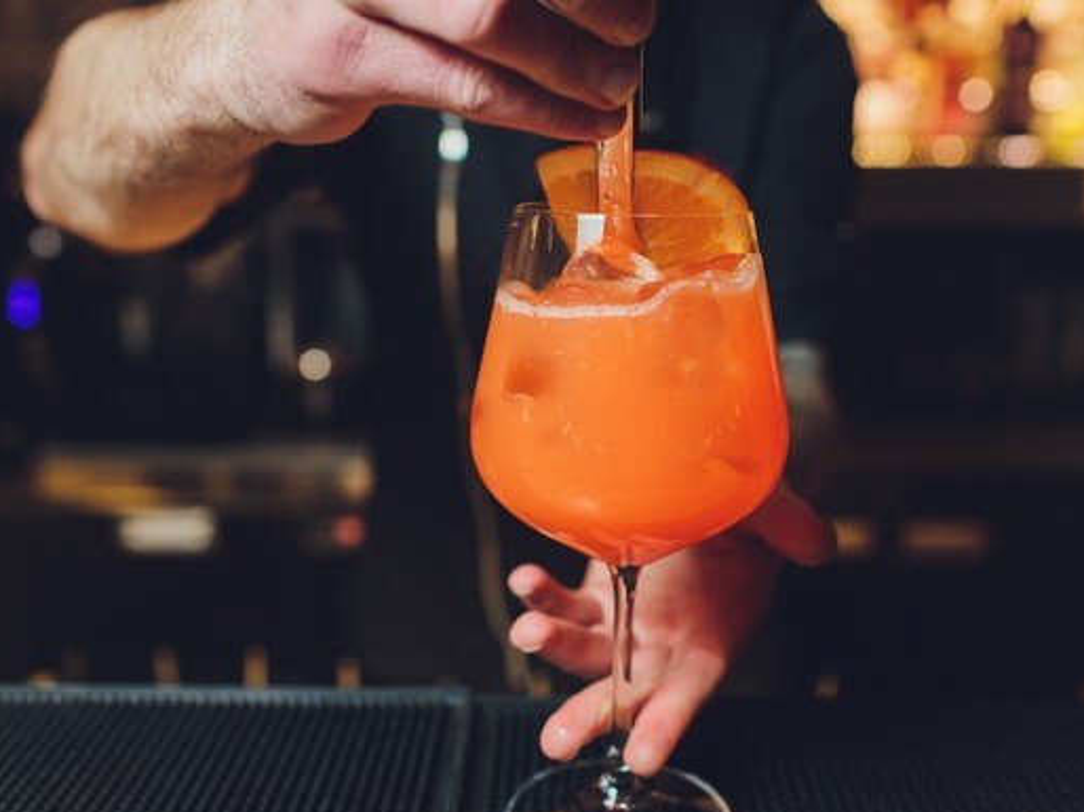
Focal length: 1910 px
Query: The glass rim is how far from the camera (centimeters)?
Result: approximately 58.9 centimetres
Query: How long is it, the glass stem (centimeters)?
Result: approximately 8.0 centimetres
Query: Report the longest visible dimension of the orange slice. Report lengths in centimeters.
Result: approximately 7.1 centimetres
